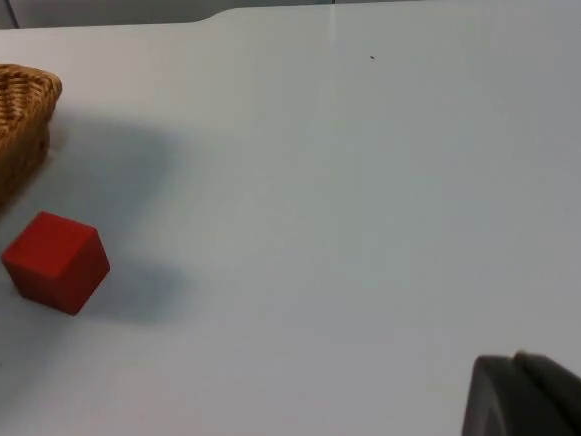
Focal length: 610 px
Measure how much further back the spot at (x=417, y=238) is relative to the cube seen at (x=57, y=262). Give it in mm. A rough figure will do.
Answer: about 78 mm
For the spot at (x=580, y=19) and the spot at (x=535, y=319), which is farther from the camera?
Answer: the spot at (x=580, y=19)
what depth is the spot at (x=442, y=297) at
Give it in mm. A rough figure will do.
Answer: about 462 mm
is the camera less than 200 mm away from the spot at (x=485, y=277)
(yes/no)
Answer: no
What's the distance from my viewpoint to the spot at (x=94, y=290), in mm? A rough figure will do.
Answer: about 472 mm
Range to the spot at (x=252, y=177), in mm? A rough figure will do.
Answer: about 558 mm
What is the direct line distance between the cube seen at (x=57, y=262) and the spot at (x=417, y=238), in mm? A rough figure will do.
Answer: about 279 mm
